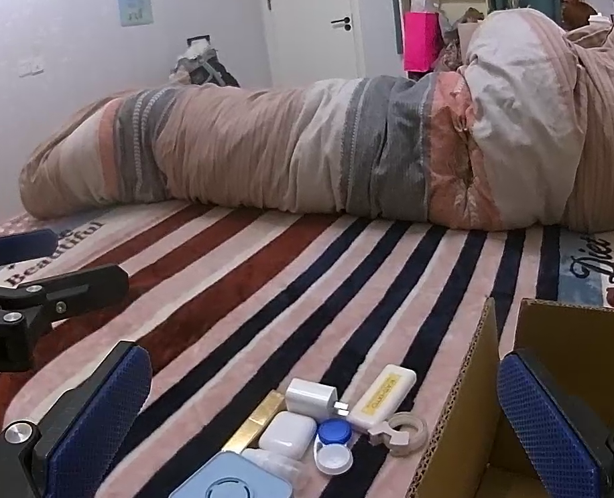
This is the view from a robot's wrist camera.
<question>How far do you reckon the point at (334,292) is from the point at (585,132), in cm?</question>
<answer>It comes to 43.3 cm.</answer>
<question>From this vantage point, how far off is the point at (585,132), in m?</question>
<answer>About 0.474 m from the camera.</answer>
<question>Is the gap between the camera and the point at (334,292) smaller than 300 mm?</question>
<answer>No</answer>
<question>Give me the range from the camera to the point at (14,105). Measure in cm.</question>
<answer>Estimated at 179.2 cm.</answer>
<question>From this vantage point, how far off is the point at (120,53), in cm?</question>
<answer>About 231.4 cm from the camera.</answer>
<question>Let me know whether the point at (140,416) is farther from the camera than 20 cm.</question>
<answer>Yes</answer>
